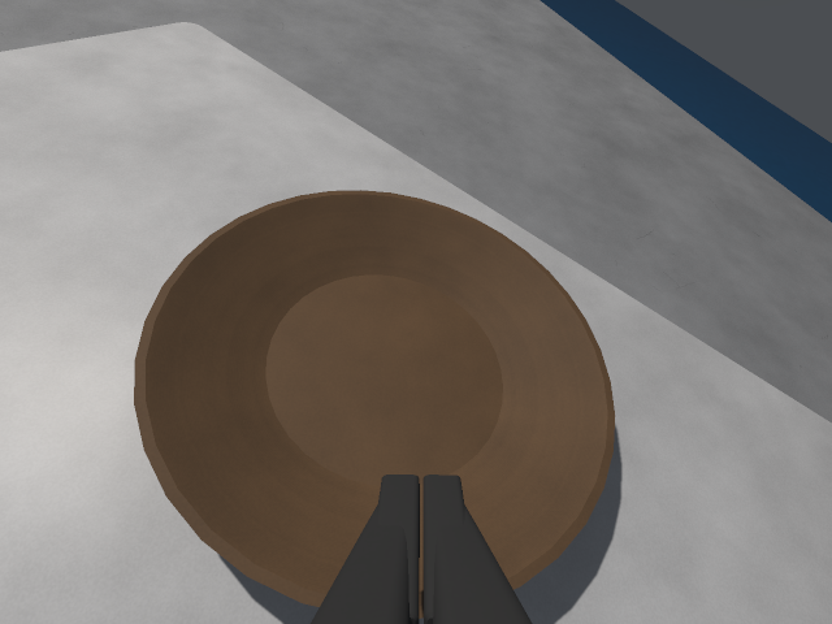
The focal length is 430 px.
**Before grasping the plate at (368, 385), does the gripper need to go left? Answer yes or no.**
yes

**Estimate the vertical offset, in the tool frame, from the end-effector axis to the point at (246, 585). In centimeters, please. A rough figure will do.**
down by 4cm

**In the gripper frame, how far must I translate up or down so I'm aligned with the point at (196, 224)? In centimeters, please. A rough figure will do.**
up by 6cm

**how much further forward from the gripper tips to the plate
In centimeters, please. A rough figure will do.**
approx. 7cm

